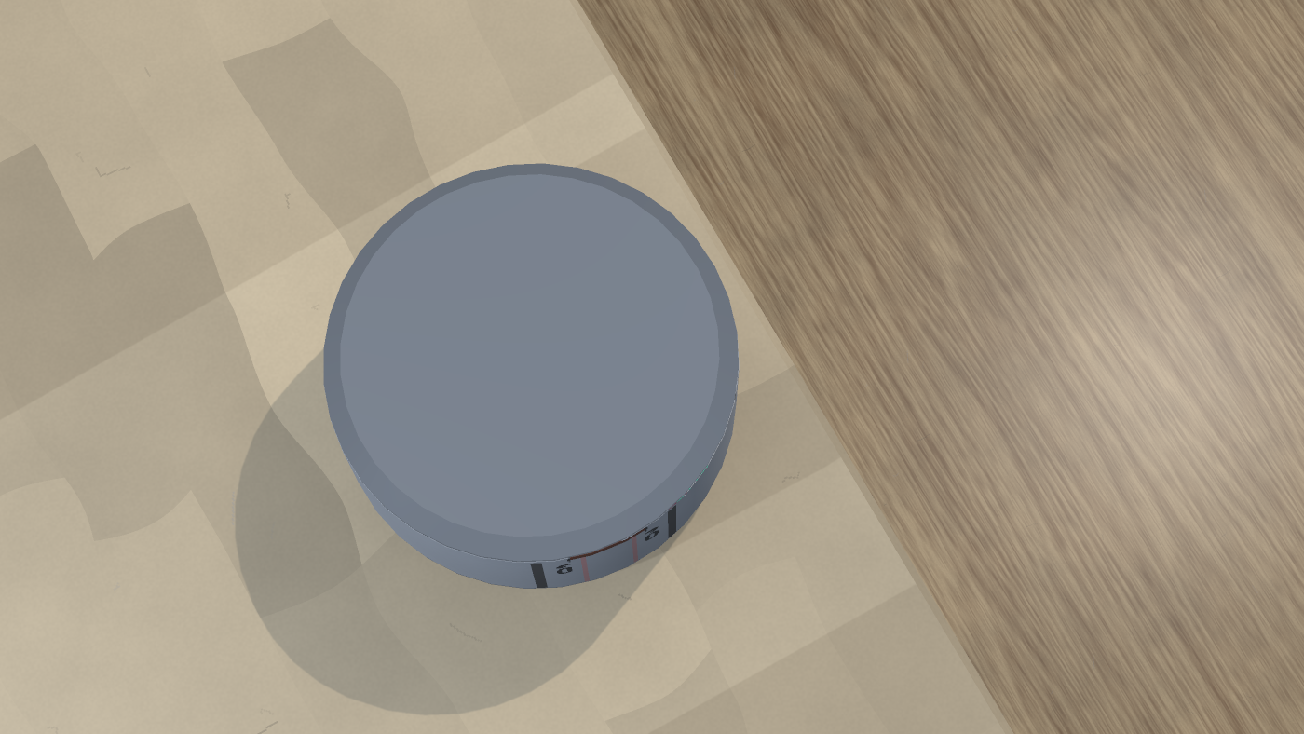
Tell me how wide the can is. My estimate is 3.3 inches.
